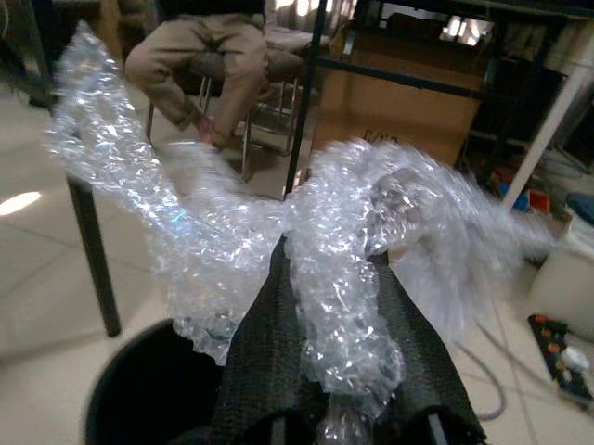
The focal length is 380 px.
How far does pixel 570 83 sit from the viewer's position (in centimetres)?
94.8

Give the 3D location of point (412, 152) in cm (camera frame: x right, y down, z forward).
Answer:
(3.5, -2.0, 11.5)

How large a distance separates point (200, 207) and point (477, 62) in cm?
116.3

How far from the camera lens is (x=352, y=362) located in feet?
0.199

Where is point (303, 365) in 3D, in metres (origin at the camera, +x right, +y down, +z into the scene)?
(0.001, 0.024, 0.061)

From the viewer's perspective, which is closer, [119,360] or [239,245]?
[239,245]

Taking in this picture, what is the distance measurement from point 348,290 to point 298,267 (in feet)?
0.041

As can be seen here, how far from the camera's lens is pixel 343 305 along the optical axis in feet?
0.221

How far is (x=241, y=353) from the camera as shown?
0.200ft

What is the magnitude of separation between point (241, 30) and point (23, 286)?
0.965 m

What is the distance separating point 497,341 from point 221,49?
1170 millimetres

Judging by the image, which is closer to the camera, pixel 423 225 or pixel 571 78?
pixel 423 225

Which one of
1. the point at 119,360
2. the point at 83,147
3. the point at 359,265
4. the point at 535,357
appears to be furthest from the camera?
the point at 535,357

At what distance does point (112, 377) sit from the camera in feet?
1.336

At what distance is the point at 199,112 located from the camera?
1.384m

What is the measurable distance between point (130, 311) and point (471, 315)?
83.3 centimetres

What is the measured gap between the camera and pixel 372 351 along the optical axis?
0.061 m

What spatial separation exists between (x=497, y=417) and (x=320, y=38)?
1043 mm

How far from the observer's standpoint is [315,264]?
76mm

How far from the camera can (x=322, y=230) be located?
8.6 cm

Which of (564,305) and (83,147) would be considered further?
(564,305)

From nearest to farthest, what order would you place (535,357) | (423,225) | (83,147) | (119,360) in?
(423,225) < (83,147) < (119,360) < (535,357)

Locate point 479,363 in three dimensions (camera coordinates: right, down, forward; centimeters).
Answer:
(41.6, 33.3, 86.0)
